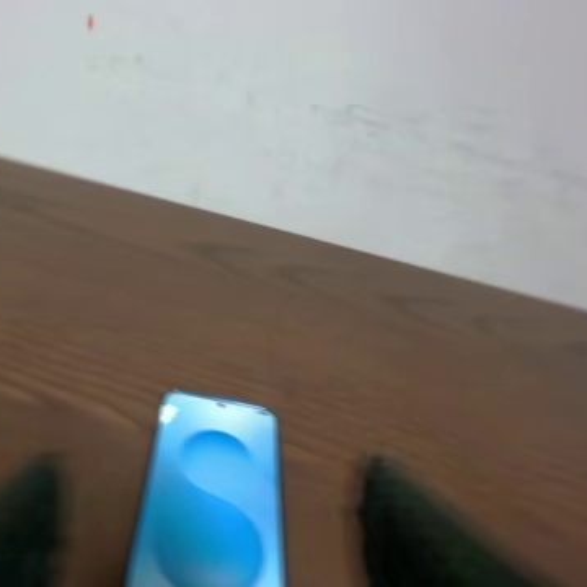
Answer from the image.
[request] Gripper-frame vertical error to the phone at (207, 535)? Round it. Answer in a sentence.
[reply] Offset is 15 centimetres down.
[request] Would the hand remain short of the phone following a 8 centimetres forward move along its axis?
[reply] Yes.
